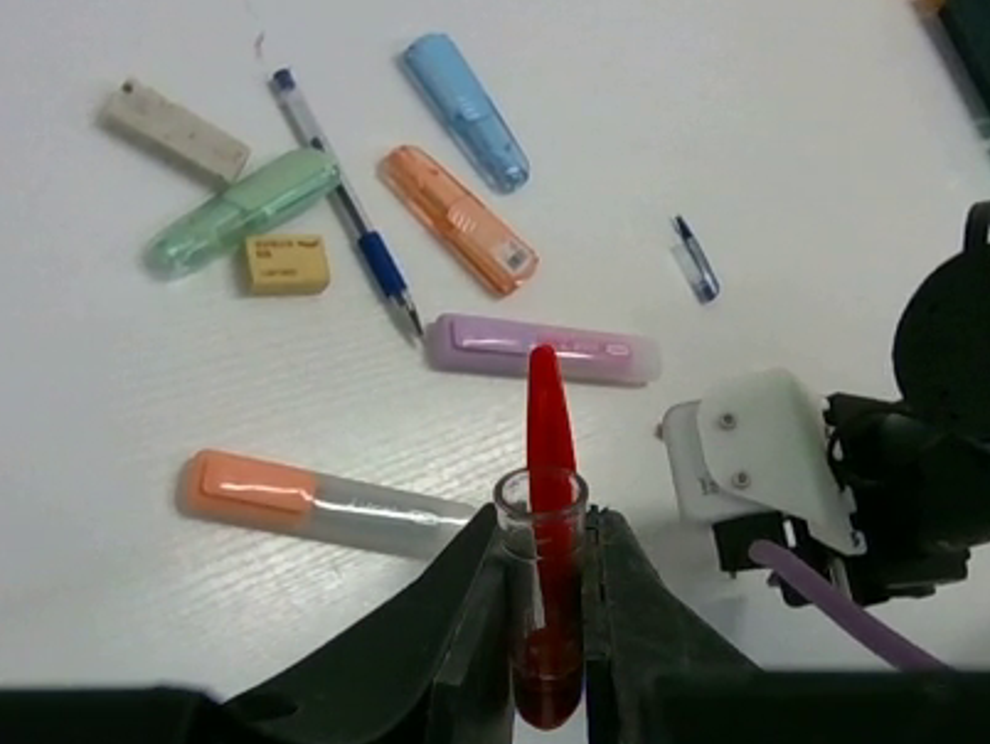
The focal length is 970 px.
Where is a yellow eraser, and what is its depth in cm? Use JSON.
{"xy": [289, 264], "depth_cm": 39.6}
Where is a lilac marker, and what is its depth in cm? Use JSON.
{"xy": [464, 343], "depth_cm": 42.4}
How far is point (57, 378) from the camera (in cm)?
34.9
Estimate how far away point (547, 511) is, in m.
0.12
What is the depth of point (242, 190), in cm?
39.5
